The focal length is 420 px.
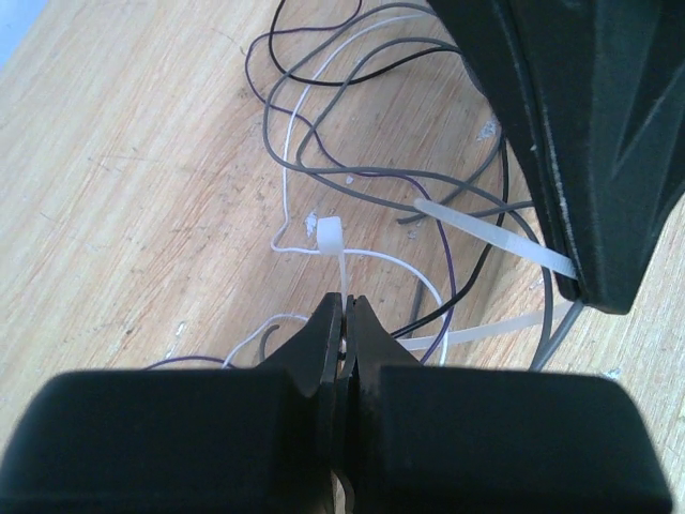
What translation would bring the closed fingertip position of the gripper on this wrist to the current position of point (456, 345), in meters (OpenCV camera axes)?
(0.062, 0.024, 0.054)

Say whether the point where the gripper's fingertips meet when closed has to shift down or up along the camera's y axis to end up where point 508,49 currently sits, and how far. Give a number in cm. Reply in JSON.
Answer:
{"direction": "up", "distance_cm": 6.6}

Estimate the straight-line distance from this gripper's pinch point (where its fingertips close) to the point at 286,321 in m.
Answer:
0.096

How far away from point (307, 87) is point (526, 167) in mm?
223

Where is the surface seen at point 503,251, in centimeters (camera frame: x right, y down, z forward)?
(8.1, -0.4, 21.1)

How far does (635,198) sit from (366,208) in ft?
0.511

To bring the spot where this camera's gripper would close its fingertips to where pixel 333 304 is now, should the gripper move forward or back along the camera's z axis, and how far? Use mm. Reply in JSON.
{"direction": "back", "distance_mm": 21}

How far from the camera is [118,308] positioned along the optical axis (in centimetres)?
28.7

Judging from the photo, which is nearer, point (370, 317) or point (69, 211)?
point (370, 317)

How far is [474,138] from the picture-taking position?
23.8cm

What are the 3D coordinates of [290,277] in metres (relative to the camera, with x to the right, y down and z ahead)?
(-0.031, 0.012, 0.249)

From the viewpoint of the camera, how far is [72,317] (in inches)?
11.77

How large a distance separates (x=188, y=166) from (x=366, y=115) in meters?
0.138

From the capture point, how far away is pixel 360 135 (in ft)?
0.872

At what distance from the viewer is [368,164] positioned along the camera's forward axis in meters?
0.256

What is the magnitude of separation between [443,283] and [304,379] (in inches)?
6.06

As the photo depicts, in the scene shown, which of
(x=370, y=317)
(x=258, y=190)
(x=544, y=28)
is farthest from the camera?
(x=258, y=190)

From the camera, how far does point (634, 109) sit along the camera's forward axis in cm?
9.7

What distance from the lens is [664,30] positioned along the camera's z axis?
0.096 meters

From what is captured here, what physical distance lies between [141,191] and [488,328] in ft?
0.874

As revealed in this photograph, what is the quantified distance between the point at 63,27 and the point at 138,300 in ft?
1.160

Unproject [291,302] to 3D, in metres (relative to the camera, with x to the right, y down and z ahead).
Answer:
(-0.030, 0.025, 0.243)

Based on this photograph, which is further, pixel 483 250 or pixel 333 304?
pixel 483 250

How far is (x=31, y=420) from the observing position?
3.2 cm

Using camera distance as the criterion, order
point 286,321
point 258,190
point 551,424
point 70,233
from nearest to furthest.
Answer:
point 551,424, point 286,321, point 258,190, point 70,233

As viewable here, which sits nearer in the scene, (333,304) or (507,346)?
(333,304)

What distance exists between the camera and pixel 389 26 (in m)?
0.287
